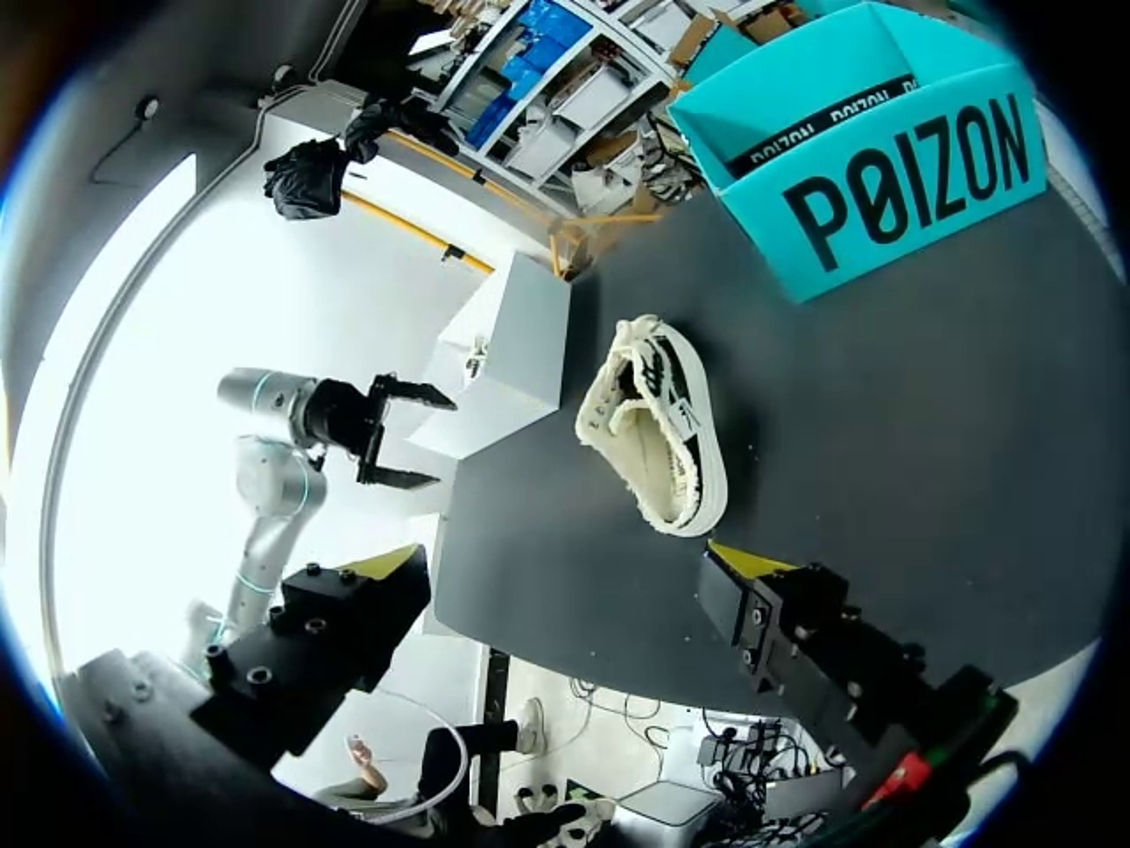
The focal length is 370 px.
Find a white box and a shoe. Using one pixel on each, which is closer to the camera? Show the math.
White box: pixel (590, 101), depth ≈ 149.3 cm
Shoe: pixel (664, 401), depth ≈ 31.4 cm
Comparison: 31.4 < 149.3
Closer: shoe
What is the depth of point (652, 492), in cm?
32.8
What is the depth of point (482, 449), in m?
0.77
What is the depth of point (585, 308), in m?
0.65
